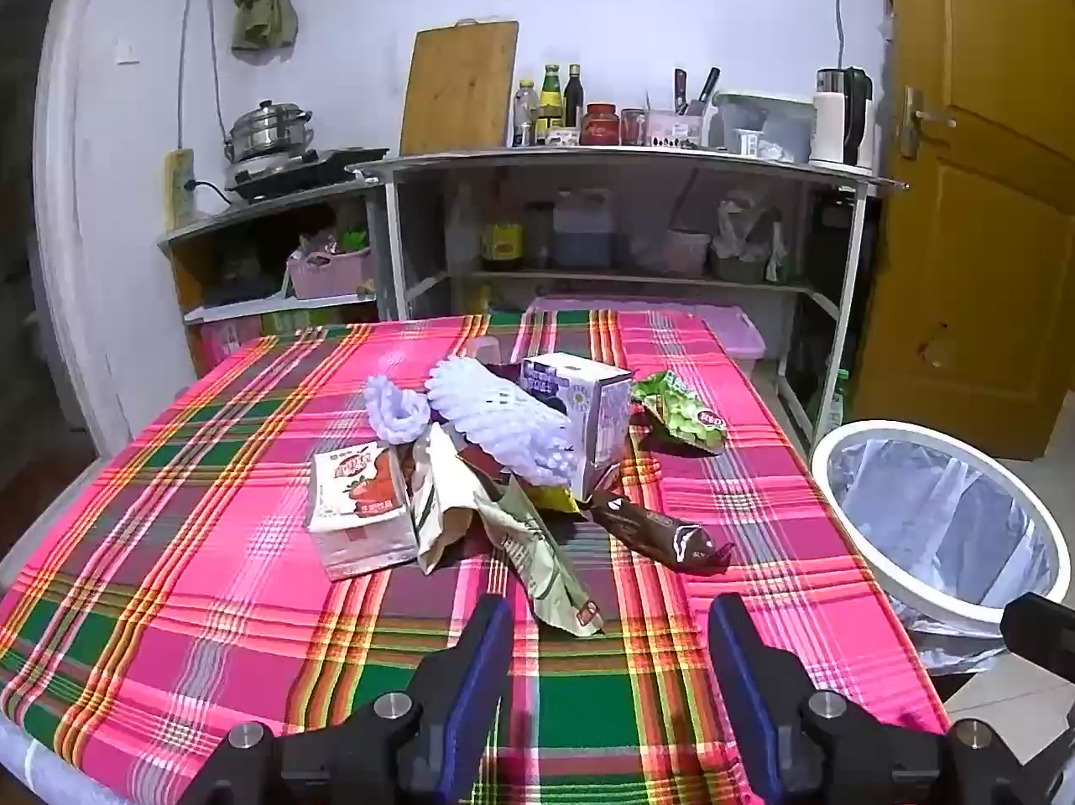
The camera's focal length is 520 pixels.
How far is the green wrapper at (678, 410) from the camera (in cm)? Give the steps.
True size ≈ 6.9 cm
Edges: (646, 378), (721, 453)
Size in the image = √((721 − 646)² + (453 − 378)²) = 106 px
Distance = focal length × true size ÷ size in the image = 520 × 6.9 ÷ 106 = 33.8 cm
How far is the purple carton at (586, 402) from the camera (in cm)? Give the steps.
True size ≈ 6.9 cm
Edges: (563, 353), (617, 466)
Size in the image = √((617 − 563)² + (466 − 353)²) = 125 px
Distance = focal length × true size ÷ size in the image = 520 × 6.9 ÷ 125 = 28.7 cm
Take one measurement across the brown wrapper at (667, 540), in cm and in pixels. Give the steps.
True size ≈ 8.4 cm
Edges: (585, 508), (730, 565)
Size in the image = √((730 − 585)² + (565 − 508)²) = 156 px
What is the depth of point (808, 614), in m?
0.223
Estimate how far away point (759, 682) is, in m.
0.083
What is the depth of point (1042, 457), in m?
1.335
